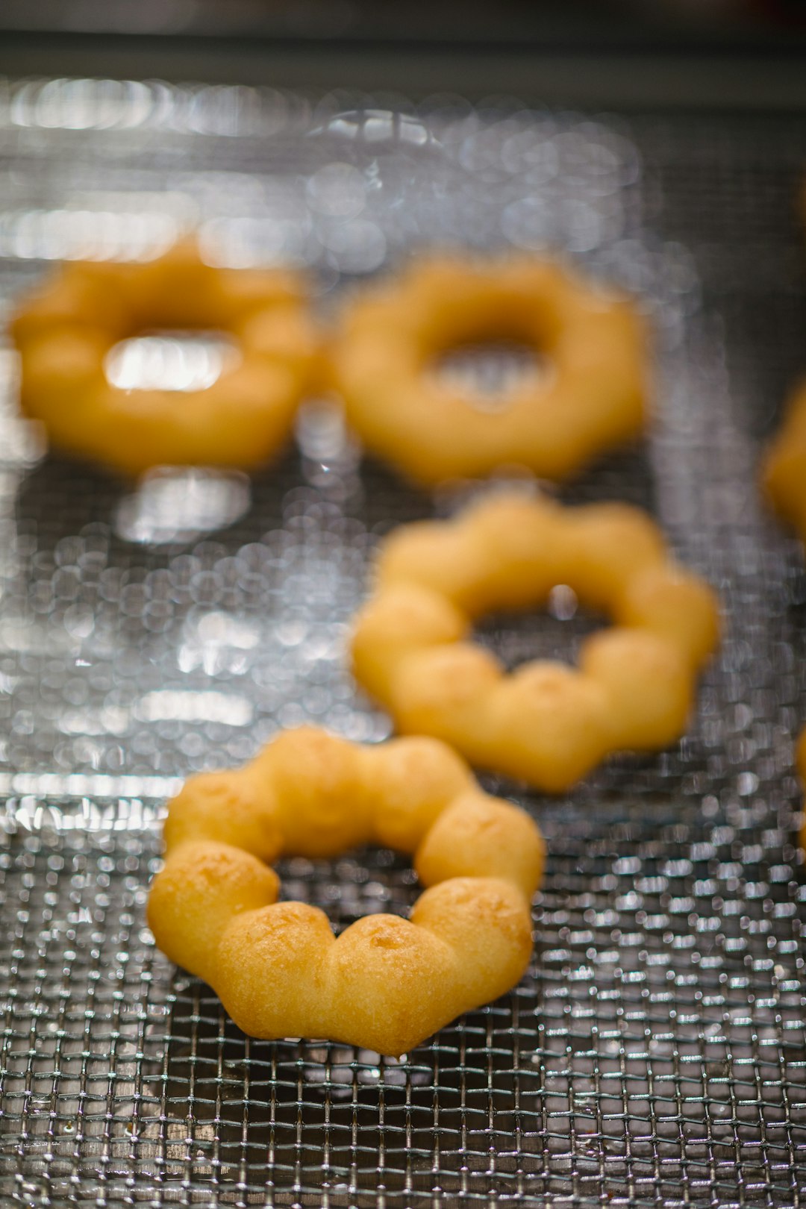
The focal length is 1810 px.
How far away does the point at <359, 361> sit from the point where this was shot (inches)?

Roughly 20.6 inches.

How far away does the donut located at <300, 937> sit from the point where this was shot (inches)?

Roughly 15.2 inches.

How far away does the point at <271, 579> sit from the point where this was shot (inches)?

Roughly 19.2 inches.

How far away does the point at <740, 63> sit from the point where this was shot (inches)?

Roughly 21.5 inches.

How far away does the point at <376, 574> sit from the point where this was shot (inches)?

Roughly 19.1 inches.

